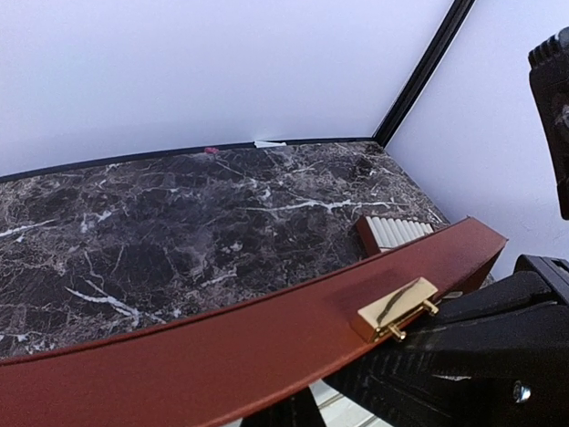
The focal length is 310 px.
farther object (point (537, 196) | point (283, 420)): Point (537, 196).
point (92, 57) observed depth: 28.1 cm.
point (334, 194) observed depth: 49.5 cm.
